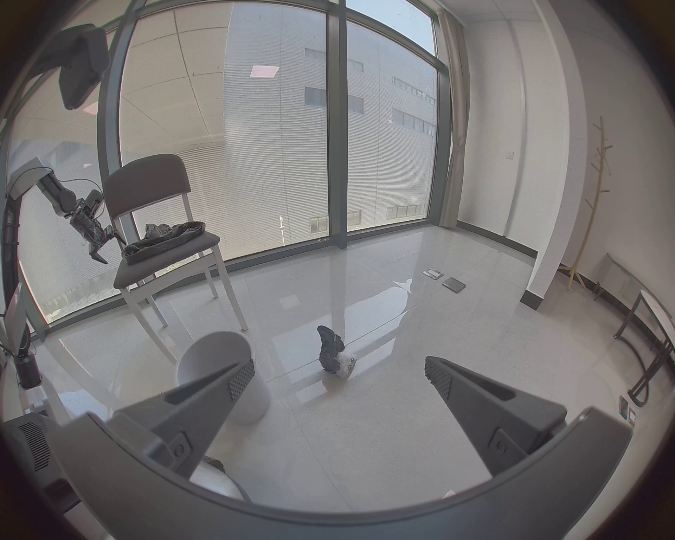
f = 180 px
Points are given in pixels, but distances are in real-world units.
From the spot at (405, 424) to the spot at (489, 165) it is 2.577 meters.
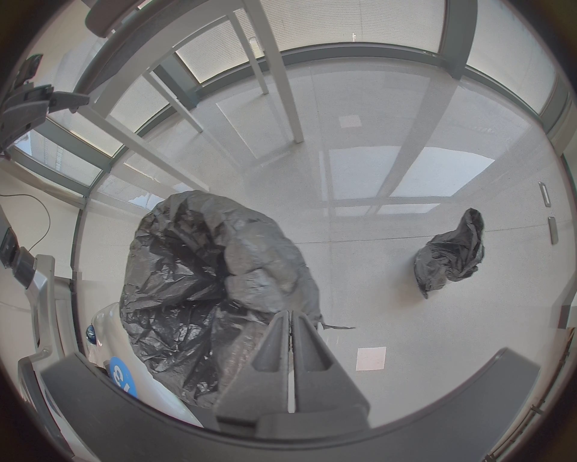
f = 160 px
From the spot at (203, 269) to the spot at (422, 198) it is 0.465 meters.
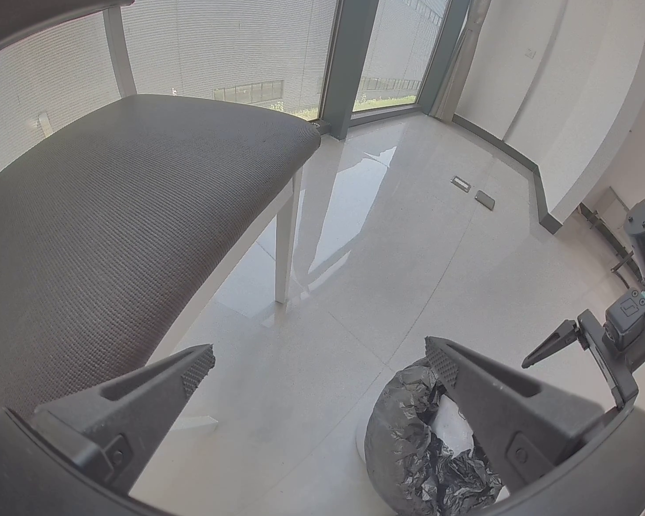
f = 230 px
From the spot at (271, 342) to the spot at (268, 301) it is 0.106 meters.
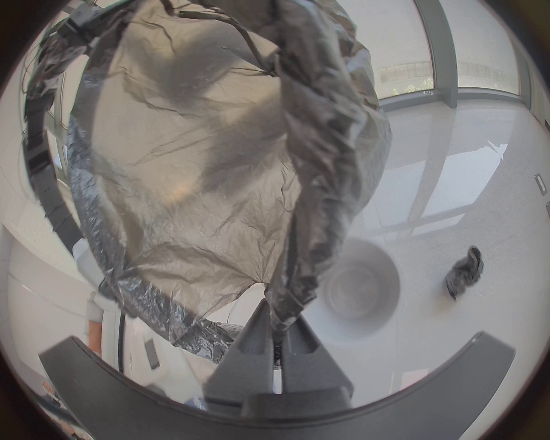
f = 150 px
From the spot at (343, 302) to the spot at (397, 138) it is 0.799 meters.
